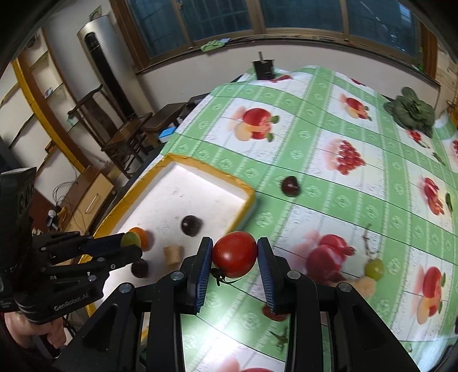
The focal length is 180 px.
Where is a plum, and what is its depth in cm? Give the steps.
Location: (290, 186)
Edges: (281, 191), (299, 183)
Apparent size = sqrt((299 - 281)^2 + (191 - 183)^2) = 20 px
Real size: about 2.7 cm
Distance = focal length * real size / apparent size = 180 * 2.7 / 20 = 24.3 cm
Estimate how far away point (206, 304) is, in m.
0.185
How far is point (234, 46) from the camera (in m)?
0.948
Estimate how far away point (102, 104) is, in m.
1.119
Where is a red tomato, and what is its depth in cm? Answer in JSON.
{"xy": [235, 258], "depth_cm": 10.7}
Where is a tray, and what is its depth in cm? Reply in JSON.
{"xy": [246, 191], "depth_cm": 22.2}
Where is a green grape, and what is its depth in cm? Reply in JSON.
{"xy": [374, 267], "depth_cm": 14.3}
